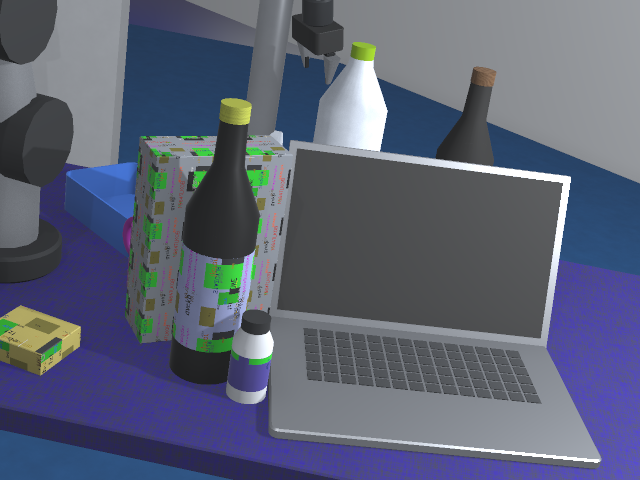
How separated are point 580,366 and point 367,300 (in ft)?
0.906

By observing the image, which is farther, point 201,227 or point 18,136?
point 18,136

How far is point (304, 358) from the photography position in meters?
1.108

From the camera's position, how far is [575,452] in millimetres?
1021

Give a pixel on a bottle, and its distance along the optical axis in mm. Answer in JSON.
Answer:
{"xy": [216, 256], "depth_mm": 989}

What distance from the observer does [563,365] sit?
121.0cm

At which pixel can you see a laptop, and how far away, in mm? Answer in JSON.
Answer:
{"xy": [420, 309], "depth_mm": 1202}

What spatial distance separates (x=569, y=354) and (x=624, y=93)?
344.5cm

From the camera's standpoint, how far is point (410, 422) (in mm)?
1025

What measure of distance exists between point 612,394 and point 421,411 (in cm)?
26.5

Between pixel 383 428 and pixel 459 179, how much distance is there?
340 millimetres

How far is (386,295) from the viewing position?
1196 mm

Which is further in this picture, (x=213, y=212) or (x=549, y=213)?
(x=549, y=213)

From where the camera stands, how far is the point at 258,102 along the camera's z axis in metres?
1.393

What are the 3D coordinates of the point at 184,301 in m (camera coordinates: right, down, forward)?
(-0.140, 0.064, 1.022)

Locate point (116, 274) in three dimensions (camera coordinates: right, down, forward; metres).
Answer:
(-0.257, 0.043, 1.246)

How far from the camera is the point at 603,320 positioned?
4.402 ft

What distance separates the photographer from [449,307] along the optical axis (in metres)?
1.205
